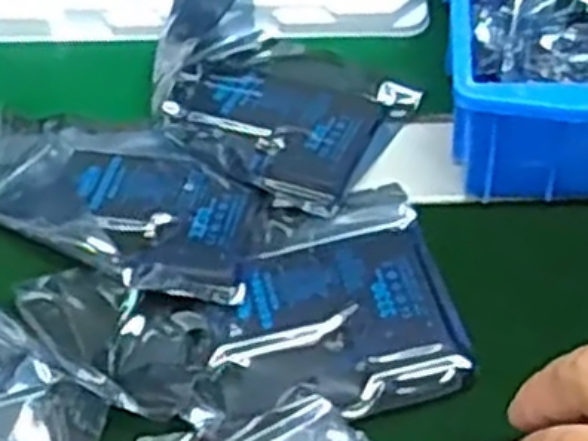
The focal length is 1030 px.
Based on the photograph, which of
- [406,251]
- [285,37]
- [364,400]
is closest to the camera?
[364,400]

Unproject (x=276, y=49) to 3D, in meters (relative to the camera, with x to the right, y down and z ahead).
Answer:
(-0.008, -0.075, 0.451)

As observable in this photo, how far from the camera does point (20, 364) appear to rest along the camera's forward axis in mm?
353

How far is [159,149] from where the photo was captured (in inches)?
16.16

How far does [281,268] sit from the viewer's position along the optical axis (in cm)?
37.0

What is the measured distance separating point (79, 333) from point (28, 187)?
6.7 centimetres

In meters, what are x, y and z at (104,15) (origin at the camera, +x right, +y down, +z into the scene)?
(-0.083, -0.090, 0.459)

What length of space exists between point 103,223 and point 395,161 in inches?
4.47

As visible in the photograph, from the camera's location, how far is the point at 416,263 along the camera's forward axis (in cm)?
37.1

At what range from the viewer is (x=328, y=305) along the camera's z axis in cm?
36.0

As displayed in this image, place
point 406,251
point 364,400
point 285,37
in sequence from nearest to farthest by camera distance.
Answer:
1. point 364,400
2. point 406,251
3. point 285,37

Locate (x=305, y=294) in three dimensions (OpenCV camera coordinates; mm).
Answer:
(4, 26, 363)

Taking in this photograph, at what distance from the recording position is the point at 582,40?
400 mm

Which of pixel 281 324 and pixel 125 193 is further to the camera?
pixel 125 193

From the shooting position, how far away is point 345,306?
0.359m

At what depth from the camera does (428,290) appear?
36.3 cm

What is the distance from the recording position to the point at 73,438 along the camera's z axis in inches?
12.94

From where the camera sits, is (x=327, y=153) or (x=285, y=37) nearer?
(x=327, y=153)

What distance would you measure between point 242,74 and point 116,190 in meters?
0.081

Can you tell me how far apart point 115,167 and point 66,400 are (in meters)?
0.101

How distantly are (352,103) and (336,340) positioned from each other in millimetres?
113

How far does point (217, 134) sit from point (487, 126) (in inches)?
4.44

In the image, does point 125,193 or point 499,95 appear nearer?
point 499,95
